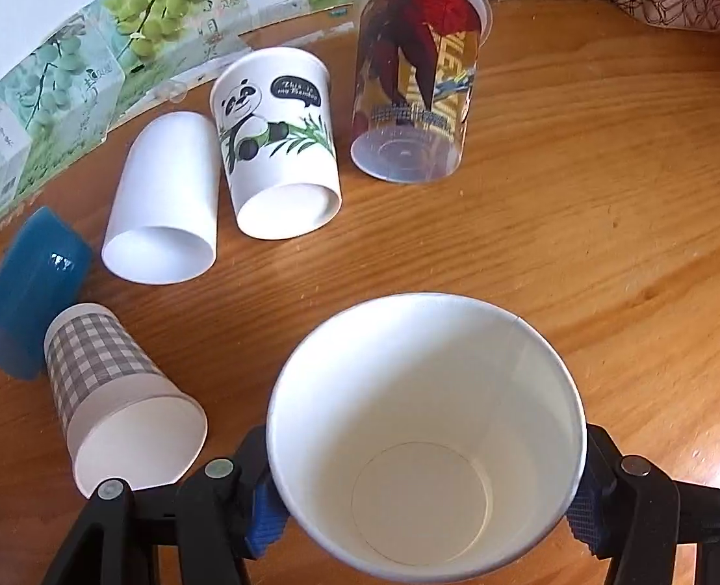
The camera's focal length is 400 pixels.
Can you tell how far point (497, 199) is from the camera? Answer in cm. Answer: 20.7 centimeters
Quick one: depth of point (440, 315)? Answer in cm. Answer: 10.1 centimeters
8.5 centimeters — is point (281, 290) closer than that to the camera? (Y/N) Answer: N
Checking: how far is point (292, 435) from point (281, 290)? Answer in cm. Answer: 12.5 centimeters
